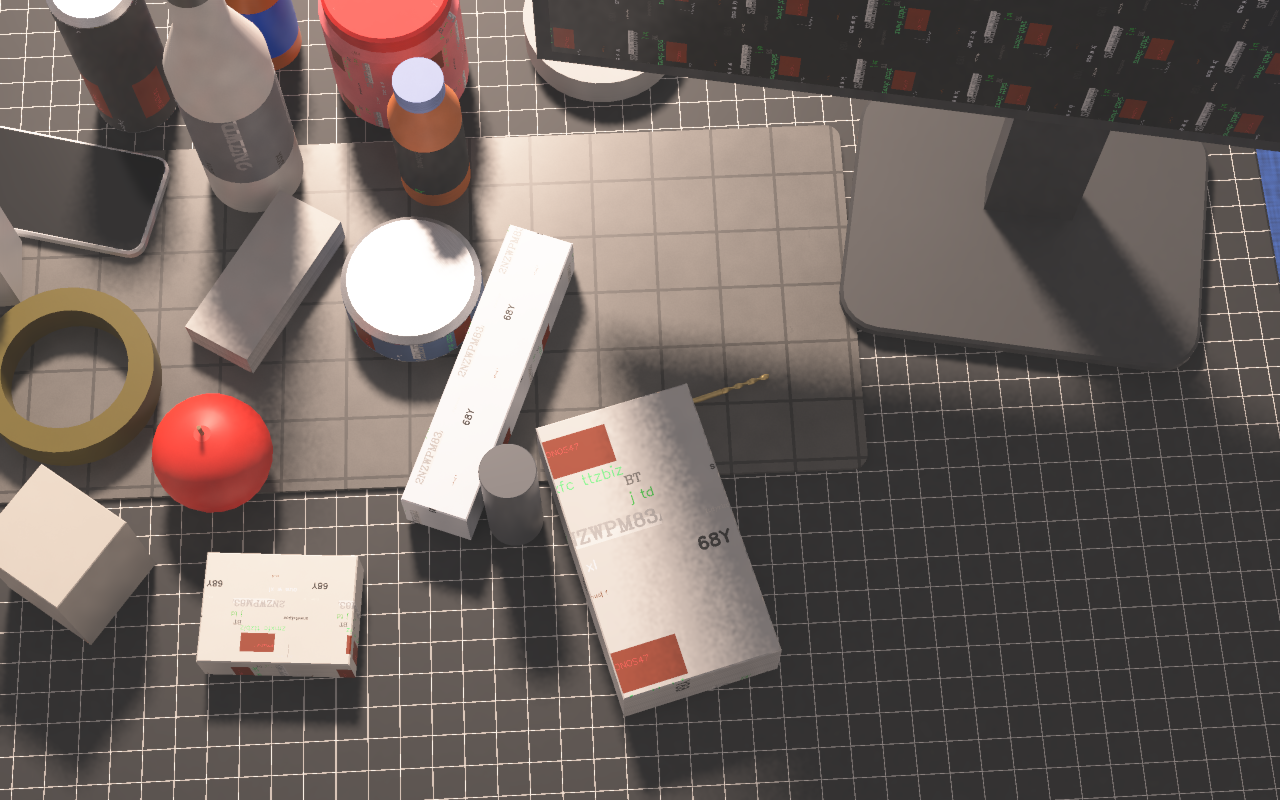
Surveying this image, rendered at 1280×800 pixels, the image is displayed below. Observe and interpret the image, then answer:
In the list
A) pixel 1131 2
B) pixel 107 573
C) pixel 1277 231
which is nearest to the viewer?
pixel 1131 2

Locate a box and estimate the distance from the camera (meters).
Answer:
[489,380], 1.245 meters

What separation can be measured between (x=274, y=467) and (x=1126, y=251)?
1.760 ft

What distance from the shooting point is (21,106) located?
1.358 metres

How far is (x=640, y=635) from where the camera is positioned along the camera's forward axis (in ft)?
3.884

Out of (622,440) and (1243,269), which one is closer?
(622,440)

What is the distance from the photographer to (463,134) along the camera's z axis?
128.3 centimetres

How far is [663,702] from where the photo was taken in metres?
1.207

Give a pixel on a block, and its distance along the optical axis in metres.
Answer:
[69, 554], 1.167 metres

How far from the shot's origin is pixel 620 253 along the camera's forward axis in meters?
1.317

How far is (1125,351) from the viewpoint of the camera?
128.2 cm

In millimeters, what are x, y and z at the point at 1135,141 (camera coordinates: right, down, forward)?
(312, -163, 1334)

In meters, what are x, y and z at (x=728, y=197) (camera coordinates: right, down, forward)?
(0.056, -0.127, 1.331)

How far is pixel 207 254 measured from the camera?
131.6 centimetres

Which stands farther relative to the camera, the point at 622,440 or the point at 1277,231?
the point at 1277,231

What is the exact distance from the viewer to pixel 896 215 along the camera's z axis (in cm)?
131.5

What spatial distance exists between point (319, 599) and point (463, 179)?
28.4 centimetres

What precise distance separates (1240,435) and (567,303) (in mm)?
415

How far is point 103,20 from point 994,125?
1.799 feet
